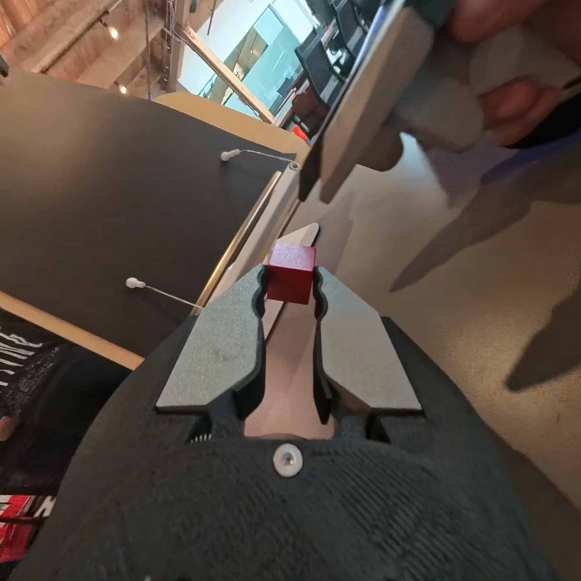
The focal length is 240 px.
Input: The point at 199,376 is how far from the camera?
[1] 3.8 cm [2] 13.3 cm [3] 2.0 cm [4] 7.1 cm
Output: [4] 7.1 cm
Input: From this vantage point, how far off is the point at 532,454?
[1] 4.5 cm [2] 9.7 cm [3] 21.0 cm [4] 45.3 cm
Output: [2] 9.7 cm
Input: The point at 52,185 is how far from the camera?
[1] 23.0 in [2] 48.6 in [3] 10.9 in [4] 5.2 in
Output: [3] 10.9 in
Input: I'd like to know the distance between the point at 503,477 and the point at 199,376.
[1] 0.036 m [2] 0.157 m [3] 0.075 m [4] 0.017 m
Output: [3] 0.075 m
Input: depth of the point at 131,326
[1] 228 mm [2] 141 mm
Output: [1] 228 mm
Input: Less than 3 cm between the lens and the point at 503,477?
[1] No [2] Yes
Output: [1] No
